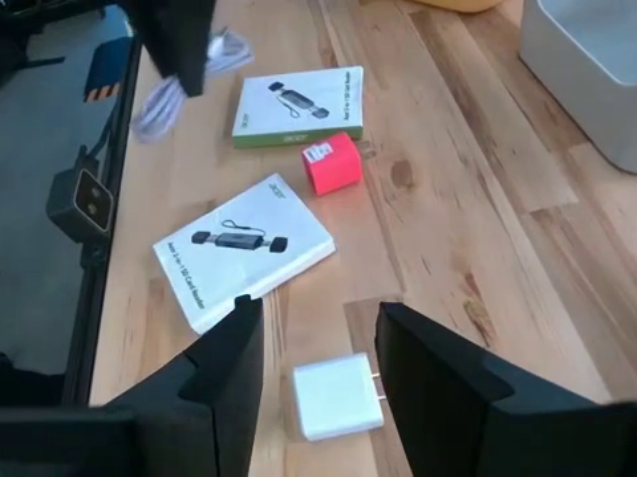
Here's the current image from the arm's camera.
the pink cube at x=332, y=162 depth estimate - 32.6 cm
point x=502, y=139 camera distance - 35.3 cm
point-to-point distance the pink cube at x=332, y=162–the white cube at x=336, y=396 - 16.9 cm
camera-to-white cube at x=336, y=396 distance - 23.6 cm
measured depth of point x=493, y=51 - 41.5 cm
